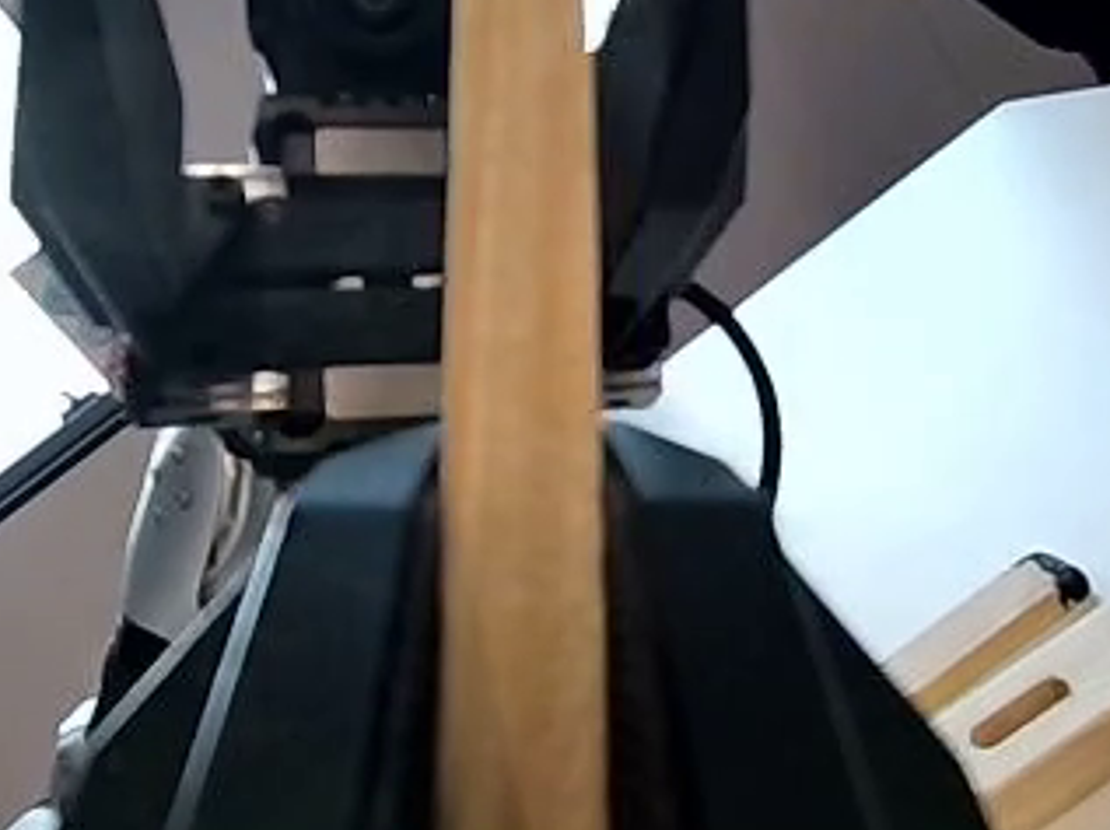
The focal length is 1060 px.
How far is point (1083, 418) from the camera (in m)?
0.439
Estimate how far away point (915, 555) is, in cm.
43.5
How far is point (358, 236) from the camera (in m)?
0.178
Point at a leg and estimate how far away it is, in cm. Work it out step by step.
Location: (523, 411)
Edge pixels: (439, 460), (600, 460)
Apparent size = 600 − 439 = 161 px
Real size ≈ 1.2 cm
Distance = focal length × real size ÷ apparent size = 1060 × 1.2 ÷ 161 = 7.9 cm
